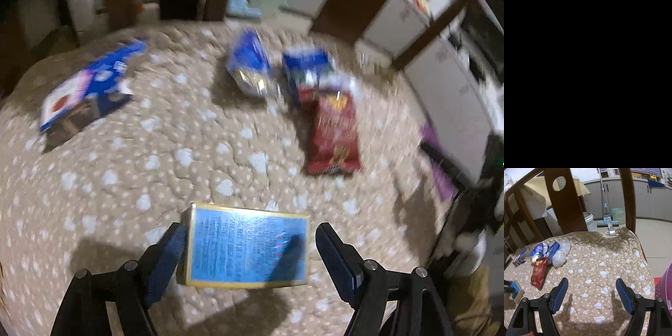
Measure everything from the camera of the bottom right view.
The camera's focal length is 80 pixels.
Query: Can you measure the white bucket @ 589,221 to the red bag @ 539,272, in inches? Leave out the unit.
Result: 28.3
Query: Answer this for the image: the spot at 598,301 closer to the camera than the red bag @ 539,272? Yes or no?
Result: Yes
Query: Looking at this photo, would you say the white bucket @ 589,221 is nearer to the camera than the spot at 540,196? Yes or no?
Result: No
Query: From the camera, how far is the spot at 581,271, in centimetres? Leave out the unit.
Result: 18.9
